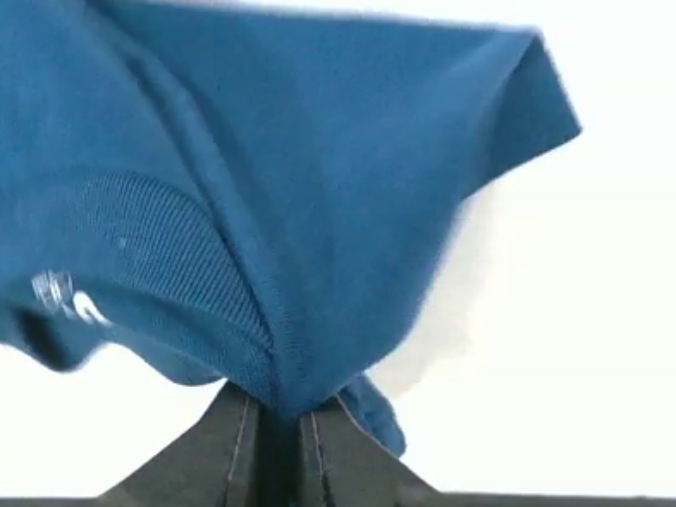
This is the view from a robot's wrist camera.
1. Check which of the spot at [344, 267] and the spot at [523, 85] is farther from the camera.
The farther one is the spot at [523, 85].
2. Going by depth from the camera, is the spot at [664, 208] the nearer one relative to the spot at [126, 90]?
no
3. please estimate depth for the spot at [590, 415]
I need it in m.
0.217 m from the camera.
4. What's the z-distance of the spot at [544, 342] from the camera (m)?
About 0.215 m.
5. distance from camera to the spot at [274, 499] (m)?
Close to 0.109 m.
